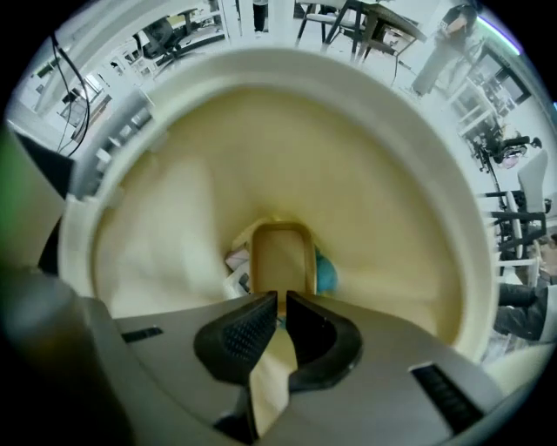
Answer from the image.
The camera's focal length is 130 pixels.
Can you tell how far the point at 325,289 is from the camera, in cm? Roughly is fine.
28 cm
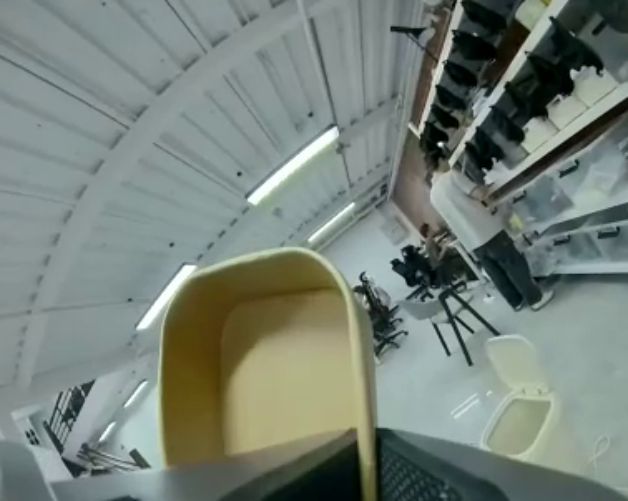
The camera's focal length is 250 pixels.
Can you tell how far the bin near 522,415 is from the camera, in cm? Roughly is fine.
55 cm
